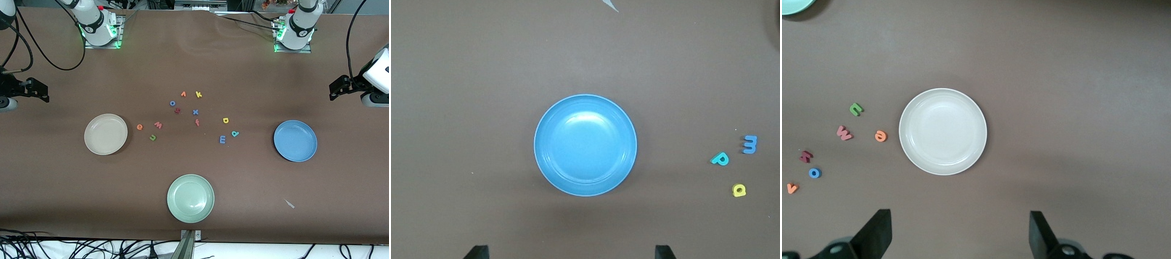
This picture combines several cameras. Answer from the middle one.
[request] Can you estimate how wide the blue plate at (586, 146) actually is, in metres? Leave out the unit.
[reply] 0.199
